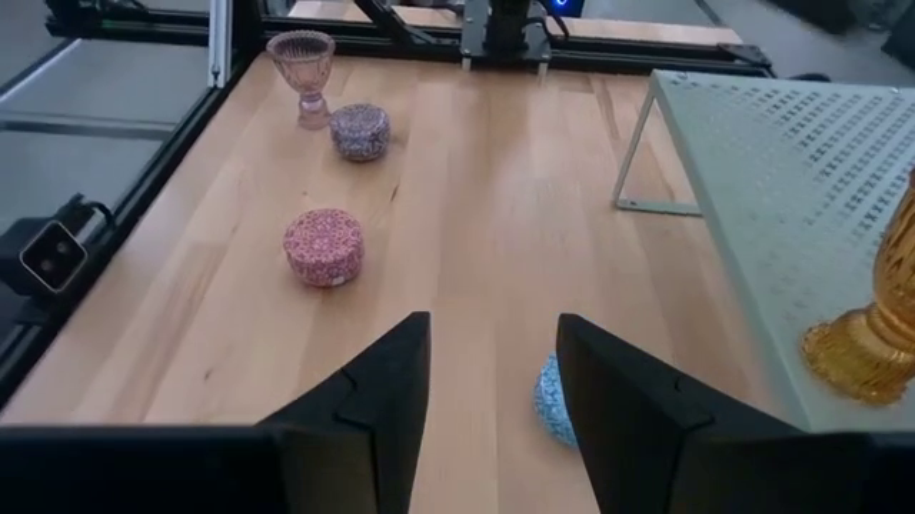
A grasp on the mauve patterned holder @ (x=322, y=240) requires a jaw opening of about 59mm.
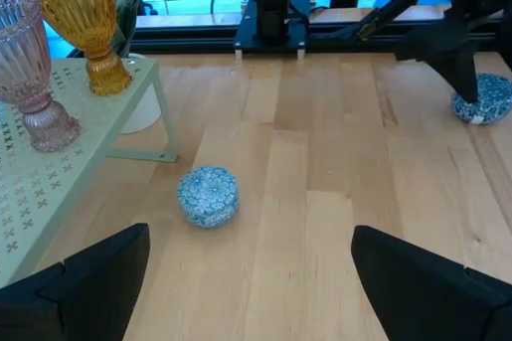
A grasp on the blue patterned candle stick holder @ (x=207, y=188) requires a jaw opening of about 60mm.
